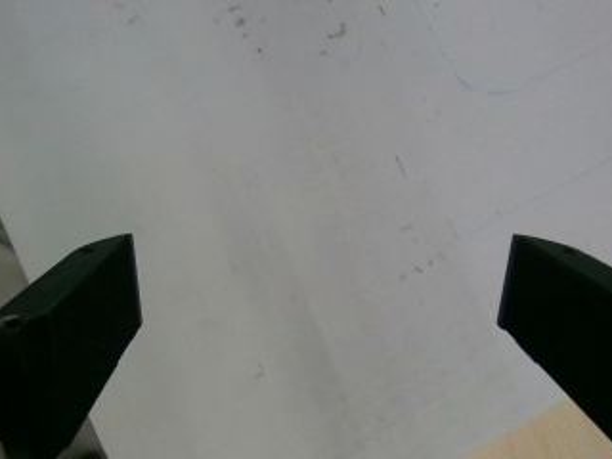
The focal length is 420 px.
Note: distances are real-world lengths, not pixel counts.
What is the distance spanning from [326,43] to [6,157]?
212 mm

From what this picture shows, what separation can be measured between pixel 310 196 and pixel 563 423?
0.227 meters

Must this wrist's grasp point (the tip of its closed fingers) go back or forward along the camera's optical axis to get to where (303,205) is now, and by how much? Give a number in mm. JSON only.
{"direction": "forward", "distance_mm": 149}

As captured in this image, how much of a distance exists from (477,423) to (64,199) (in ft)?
0.954

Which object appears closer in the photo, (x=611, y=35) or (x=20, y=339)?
(x=20, y=339)

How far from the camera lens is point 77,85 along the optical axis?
248 millimetres

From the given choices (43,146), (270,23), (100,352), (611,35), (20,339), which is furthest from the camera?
(611,35)

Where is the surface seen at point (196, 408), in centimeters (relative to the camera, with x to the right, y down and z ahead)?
(-6.6, 10.6, 24.3)

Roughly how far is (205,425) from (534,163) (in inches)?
10.64

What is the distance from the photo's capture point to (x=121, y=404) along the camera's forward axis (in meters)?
0.237

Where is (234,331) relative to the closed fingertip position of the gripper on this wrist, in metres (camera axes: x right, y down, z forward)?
(-0.046, 0.056, 0.137)

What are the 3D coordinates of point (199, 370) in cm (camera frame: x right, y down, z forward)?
(-6.4, 8.4, 24.5)

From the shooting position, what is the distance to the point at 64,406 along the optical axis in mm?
68

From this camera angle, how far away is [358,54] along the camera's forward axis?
0.276 meters

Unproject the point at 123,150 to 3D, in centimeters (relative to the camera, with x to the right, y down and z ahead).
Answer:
(-11.3, -4.9, 24.9)

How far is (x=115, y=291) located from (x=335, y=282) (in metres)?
0.187

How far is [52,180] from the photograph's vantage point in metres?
0.242

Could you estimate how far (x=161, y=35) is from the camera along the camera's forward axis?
258 millimetres

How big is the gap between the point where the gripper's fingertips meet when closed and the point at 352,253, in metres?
0.154

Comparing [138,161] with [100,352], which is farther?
[138,161]

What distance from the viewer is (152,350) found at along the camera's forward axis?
0.794 ft

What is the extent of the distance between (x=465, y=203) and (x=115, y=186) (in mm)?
222

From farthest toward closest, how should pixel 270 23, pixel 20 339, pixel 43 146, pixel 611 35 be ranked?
pixel 611 35 → pixel 270 23 → pixel 43 146 → pixel 20 339

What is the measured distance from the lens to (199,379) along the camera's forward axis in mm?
245

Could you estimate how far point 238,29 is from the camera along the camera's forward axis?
0.870ft

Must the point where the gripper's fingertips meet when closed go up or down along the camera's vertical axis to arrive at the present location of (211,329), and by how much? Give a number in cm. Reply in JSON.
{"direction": "down", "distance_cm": 5.4}

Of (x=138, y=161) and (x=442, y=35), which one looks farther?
(x=442, y=35)
